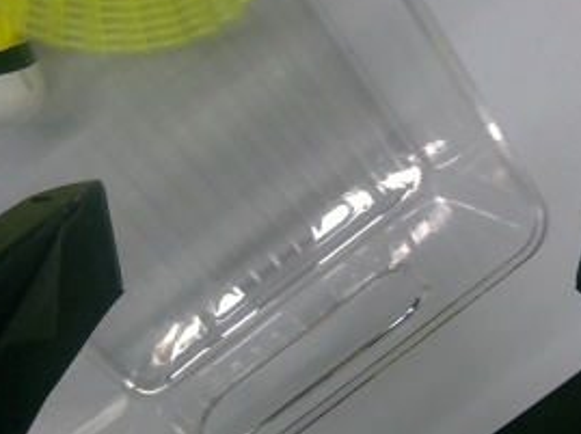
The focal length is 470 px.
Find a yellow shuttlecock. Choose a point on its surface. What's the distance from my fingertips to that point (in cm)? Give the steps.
Where the fingertips would meet: at (349, 206), depth ~ 10.8 cm
Yellow shuttlecock: at (104, 9), depth ~ 14.5 cm
Ahead = object depth - fingertip depth = 14.5 - 10.8 = 3.7 cm
Right of the fingertips ~ -7.5 cm
Down from the fingertips ~ -6.3 cm
Distance = sqrt(ahead**2 + right**2 + down**2) = sqrt(3.7**2 + (-7.5)**2 + (-6.3)**2) = 10.5 cm
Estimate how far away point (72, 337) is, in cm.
7.5
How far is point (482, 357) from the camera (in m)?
0.221
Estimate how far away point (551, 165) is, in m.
0.201
